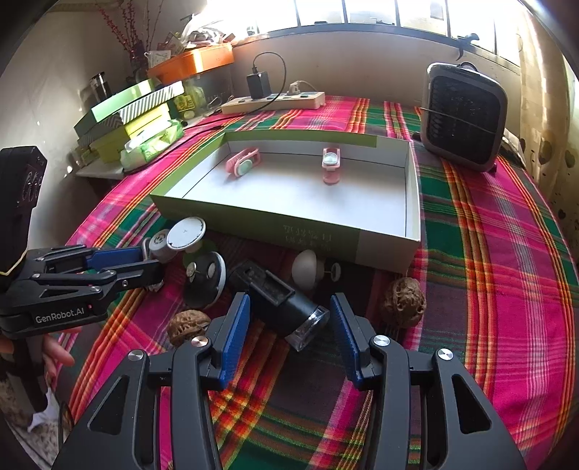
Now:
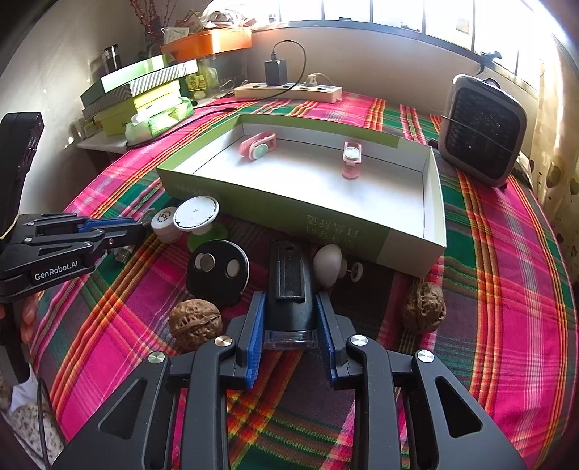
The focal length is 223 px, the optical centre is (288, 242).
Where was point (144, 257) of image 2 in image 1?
hidden
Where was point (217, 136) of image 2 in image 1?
[204, 157]
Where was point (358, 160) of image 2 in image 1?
[337, 165]
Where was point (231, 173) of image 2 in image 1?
[216, 194]
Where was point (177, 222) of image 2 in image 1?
[170, 243]
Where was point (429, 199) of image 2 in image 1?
[408, 194]
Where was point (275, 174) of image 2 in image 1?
[260, 188]
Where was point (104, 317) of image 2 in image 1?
[114, 333]
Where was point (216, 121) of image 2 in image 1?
[203, 141]
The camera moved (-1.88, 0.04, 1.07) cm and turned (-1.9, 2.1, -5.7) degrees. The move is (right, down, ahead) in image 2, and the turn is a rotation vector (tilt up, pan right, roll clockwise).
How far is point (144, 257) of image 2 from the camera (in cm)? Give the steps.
Same point in image 1: hidden, so can't triangulate
Depth ≈ 15.8 cm
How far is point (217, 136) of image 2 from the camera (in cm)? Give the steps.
Same point in image 1: (204, 157)
Lens distortion: too large to triangulate
Depth ≈ 23.7 cm
